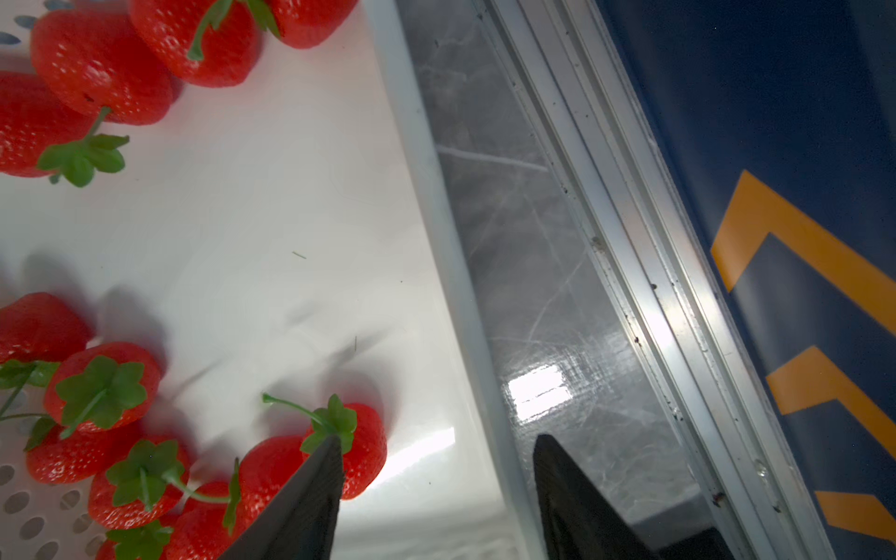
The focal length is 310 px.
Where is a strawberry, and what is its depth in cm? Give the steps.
Location: (104, 383)
Edge pixels: (90, 348), (114, 427)
Apparent size = sqrt((114 - 90)**2 + (427 - 348)**2) = 83 px
Actual size ~ 3.7 cm
Depth = focal length * actual size / apparent size = 310 * 3.7 / 83 = 13.8 cm
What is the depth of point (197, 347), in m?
0.17
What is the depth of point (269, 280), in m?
0.16
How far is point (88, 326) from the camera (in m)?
0.17
